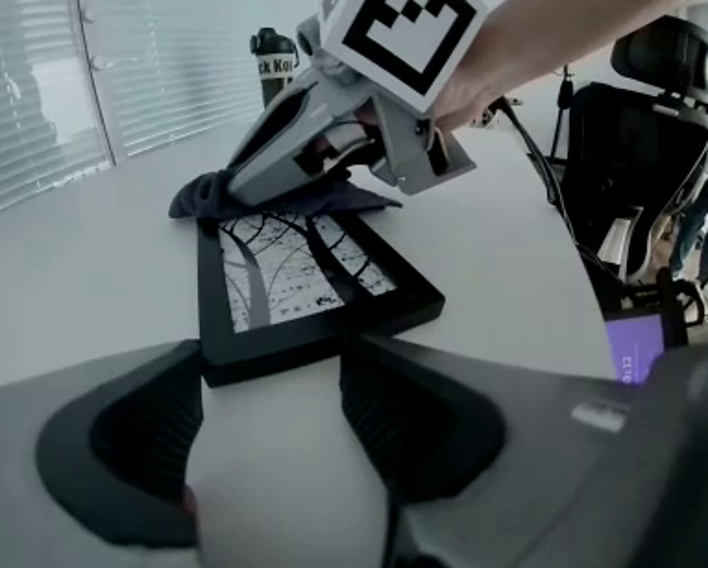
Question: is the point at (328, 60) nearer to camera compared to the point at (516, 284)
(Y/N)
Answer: Y

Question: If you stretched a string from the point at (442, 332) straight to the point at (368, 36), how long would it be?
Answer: About 0.141 m, straight-line.

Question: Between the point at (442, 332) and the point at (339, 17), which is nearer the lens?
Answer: It looks like the point at (339, 17) is nearer.

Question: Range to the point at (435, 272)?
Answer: The point at (435, 272) sits about 0.179 m away.

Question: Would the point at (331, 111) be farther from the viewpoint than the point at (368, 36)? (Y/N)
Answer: Y

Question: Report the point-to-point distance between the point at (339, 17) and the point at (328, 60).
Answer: Just about 0.045 m.

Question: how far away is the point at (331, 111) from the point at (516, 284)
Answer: About 0.148 m.

